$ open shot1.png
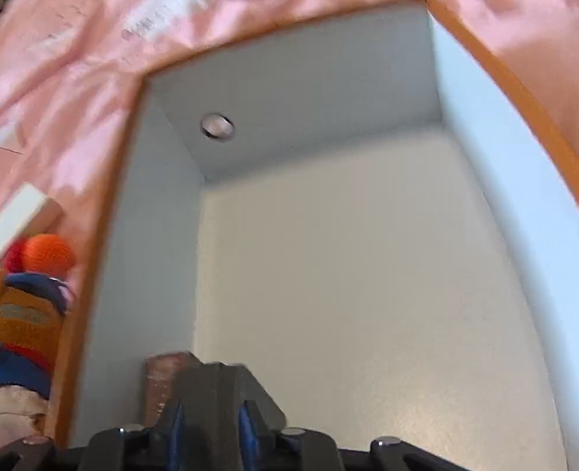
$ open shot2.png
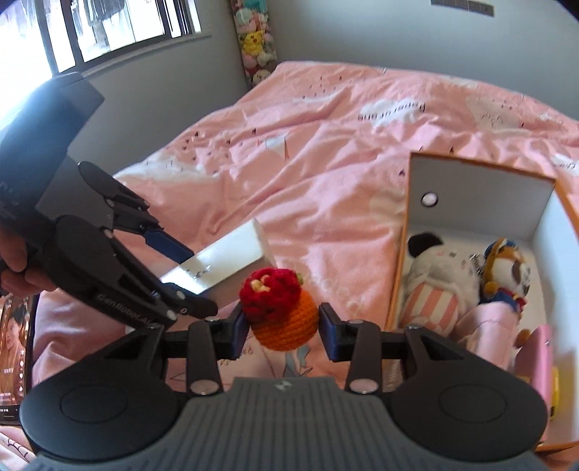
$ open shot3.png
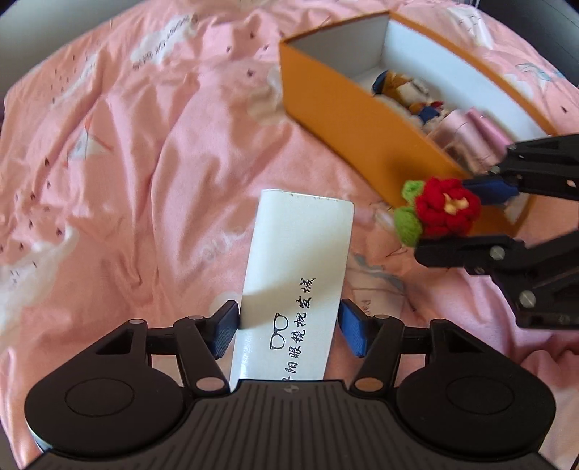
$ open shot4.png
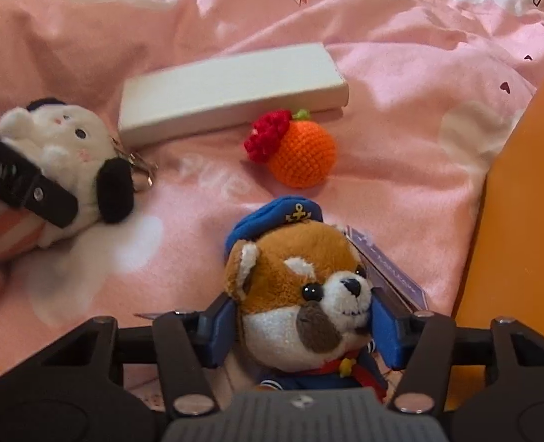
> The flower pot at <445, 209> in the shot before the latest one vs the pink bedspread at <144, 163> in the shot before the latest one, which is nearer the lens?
flower pot
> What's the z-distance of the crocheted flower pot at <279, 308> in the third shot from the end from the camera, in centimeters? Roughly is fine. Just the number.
13
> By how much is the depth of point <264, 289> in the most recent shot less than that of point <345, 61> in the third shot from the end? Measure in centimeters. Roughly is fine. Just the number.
148
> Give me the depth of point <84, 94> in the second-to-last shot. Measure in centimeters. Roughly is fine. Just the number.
36
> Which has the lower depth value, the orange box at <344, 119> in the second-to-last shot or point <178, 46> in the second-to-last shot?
orange box at <344, 119> in the second-to-last shot
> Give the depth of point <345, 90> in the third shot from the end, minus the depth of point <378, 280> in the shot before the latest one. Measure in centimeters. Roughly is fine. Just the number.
41
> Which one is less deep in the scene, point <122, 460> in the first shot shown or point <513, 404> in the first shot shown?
point <122, 460> in the first shot shown
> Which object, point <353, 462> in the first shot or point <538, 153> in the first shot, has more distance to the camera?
point <538, 153> in the first shot
